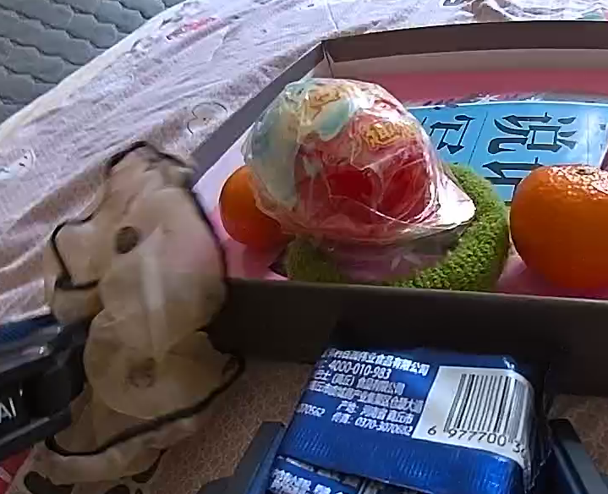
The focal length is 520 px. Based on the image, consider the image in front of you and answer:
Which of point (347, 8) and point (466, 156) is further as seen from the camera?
point (347, 8)

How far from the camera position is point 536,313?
0.349ft

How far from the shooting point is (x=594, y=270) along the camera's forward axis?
0.126m

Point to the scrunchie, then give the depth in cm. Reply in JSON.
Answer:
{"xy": [145, 256], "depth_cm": 13.4}

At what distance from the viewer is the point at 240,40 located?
1.585 feet

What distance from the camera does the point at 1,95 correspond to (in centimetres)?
66.7

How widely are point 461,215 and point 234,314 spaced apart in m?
0.073

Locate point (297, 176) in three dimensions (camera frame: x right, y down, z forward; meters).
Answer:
(-0.002, -0.019, 0.142)

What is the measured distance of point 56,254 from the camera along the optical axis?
0.144 m

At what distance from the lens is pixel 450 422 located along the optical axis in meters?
0.098

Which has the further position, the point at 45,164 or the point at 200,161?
the point at 45,164

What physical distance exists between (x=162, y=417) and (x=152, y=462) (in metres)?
0.018

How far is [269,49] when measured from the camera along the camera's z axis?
0.433m

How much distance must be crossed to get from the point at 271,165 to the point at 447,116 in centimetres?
13.8

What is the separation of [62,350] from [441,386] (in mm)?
93

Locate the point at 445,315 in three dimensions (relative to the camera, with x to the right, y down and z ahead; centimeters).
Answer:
(3.3, 1.6, 11.7)

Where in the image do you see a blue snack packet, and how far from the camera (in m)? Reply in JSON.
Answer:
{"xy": [415, 425], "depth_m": 0.100}

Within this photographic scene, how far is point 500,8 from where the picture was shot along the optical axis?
369 millimetres

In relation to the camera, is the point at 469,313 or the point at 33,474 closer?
the point at 469,313

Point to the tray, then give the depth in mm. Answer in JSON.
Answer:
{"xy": [593, 349], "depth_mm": 105}
